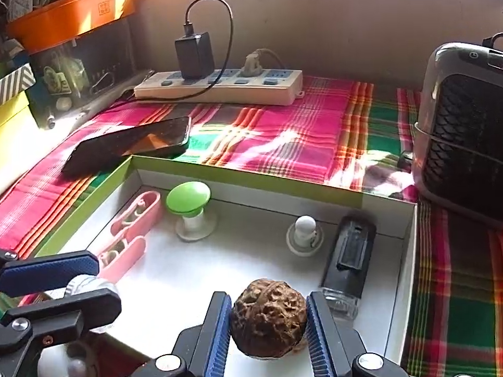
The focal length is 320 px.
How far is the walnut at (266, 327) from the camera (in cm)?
11.3
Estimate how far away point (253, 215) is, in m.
0.249
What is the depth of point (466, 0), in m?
0.312
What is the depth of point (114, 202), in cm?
26.0
